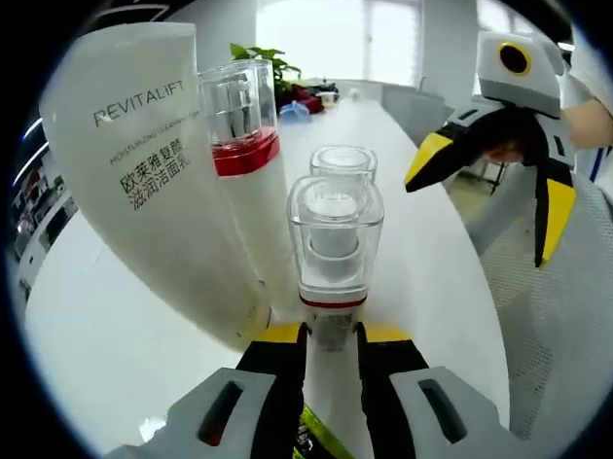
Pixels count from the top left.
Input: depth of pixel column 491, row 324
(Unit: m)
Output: Roughly 0.118 m
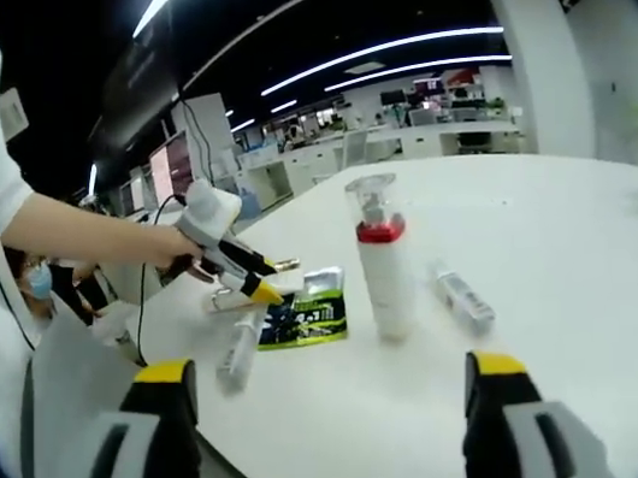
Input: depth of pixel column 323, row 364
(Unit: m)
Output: Roughly 0.244 m
